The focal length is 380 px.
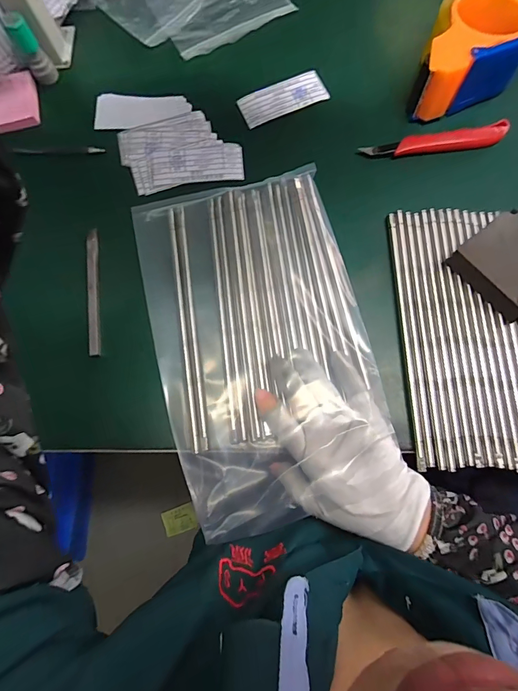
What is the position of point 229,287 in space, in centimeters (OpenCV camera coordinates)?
(-2.8, -5.6, 36.4)

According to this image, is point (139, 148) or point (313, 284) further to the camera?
point (139, 148)

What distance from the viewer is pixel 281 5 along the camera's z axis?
44.9cm

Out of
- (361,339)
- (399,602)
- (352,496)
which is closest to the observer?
(399,602)

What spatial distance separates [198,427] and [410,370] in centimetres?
19.9

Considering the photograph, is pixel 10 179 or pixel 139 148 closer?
pixel 10 179

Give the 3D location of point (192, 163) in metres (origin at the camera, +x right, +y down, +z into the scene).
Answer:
(-0.072, -0.195, 0.403)

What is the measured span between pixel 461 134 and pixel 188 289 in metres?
0.320

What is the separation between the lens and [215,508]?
0.324 m

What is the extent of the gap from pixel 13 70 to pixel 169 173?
0.224 meters

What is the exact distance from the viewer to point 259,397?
0.324m

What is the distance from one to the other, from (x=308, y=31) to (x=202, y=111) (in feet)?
1.009

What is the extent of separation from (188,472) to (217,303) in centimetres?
15.6

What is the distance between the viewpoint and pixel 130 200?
0.399 metres

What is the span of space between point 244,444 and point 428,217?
285 mm

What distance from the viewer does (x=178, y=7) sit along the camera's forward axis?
17.79 inches

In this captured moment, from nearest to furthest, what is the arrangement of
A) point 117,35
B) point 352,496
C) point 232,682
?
point 232,682 → point 352,496 → point 117,35

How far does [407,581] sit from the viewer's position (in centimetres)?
22.1

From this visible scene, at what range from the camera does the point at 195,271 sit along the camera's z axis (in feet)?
1.221

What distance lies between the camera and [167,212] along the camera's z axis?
1.279 ft

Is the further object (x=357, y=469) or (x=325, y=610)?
(x=357, y=469)

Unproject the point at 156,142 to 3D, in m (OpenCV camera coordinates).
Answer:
(-0.112, -0.221, 0.409)

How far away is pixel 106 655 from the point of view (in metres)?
0.148
